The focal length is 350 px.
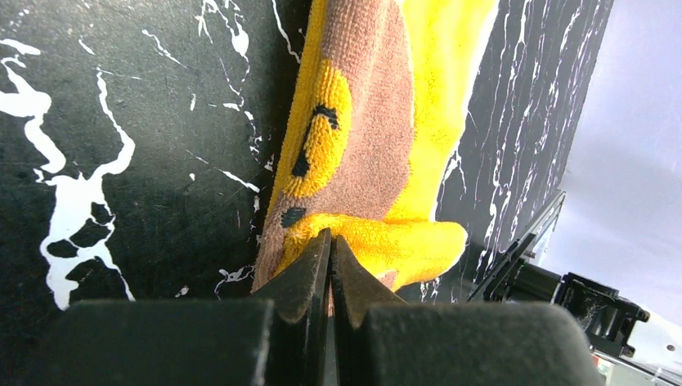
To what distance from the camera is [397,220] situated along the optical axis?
0.18m

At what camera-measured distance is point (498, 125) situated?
1.001 ft

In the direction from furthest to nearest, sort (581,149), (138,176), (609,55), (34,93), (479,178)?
(581,149) → (609,55) → (479,178) → (138,176) → (34,93)

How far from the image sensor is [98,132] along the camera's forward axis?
0.08 m

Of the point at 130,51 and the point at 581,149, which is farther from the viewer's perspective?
the point at 581,149

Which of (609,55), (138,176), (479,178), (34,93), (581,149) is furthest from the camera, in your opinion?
(581,149)

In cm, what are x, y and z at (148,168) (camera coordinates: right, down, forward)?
(-5.3, -0.7, 9.6)

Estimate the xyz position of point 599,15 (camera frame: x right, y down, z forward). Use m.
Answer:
(0.356, -0.245, 0.491)

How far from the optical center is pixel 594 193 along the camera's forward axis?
67.5cm

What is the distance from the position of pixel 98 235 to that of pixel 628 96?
75.4 centimetres

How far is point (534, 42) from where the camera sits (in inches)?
12.38

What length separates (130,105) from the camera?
0.09 metres

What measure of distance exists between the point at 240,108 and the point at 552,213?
714 mm

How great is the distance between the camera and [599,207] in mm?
678

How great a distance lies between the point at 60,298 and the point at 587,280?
54.9 centimetres

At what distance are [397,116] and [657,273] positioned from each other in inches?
30.25

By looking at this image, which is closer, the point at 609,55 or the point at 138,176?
the point at 138,176

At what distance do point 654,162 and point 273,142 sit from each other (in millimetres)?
728

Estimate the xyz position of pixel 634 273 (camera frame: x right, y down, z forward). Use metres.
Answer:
(0.562, 0.154, 0.676)

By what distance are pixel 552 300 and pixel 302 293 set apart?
505mm

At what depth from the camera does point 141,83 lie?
0.09m

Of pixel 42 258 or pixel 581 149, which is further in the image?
pixel 581 149

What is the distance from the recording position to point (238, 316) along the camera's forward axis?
0.04m
